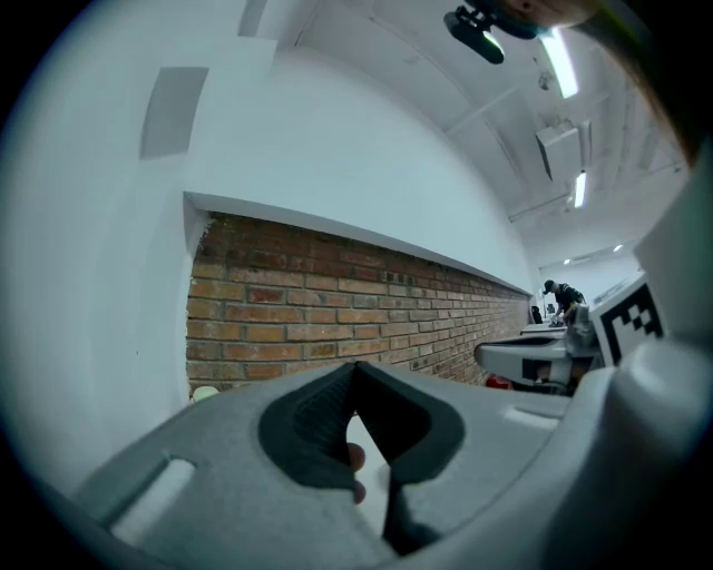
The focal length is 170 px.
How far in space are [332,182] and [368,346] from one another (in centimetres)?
60.1

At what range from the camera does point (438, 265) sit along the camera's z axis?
0.965 meters

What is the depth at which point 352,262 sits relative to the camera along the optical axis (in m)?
0.657

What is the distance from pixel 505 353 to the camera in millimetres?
133

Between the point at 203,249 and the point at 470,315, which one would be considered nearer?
the point at 203,249

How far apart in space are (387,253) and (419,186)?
1.305 ft

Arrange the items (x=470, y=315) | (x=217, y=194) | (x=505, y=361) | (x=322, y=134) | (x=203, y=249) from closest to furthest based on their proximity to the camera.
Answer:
1. (x=505, y=361)
2. (x=217, y=194)
3. (x=203, y=249)
4. (x=322, y=134)
5. (x=470, y=315)

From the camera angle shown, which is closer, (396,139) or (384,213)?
(384,213)

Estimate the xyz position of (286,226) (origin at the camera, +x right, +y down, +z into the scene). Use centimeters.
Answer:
(-24.1, -19.3, 54.5)

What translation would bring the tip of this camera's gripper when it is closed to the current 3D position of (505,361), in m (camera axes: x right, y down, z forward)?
(0.148, 0.030, 0.022)

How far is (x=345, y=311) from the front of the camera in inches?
23.82

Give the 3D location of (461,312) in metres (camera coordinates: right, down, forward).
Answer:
(0.721, 0.209, 1.029)

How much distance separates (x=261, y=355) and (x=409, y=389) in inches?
19.90

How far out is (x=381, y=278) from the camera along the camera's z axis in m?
0.716

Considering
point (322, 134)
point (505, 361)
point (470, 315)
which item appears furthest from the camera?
point (470, 315)

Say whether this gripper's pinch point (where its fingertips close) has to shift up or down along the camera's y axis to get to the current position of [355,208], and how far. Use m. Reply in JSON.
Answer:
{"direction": "up", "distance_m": 0.292}

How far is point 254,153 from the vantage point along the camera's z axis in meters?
0.371

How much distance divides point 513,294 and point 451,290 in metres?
2.071

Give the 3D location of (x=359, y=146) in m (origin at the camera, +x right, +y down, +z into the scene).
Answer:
(0.013, -0.571, 0.595)

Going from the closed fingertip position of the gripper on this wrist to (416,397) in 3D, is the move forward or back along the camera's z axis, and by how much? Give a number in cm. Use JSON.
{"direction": "back", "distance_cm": 4.8}

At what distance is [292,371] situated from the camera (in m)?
0.470

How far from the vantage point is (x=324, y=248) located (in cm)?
60.6

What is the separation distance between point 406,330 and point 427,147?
1.249 metres

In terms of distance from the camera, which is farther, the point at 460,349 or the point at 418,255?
the point at 460,349

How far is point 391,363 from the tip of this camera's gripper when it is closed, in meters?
0.641

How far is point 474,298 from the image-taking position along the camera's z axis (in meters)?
1.169

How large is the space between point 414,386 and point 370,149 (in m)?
0.842
